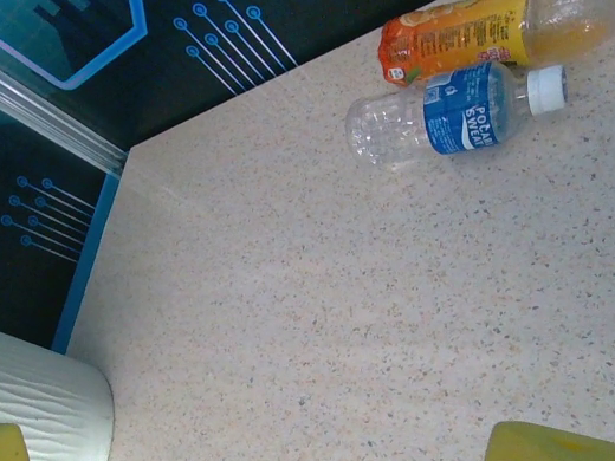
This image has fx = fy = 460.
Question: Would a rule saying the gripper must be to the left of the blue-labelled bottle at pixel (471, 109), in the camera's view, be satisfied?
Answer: yes

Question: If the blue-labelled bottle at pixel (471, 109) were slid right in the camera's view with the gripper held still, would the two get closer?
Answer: no

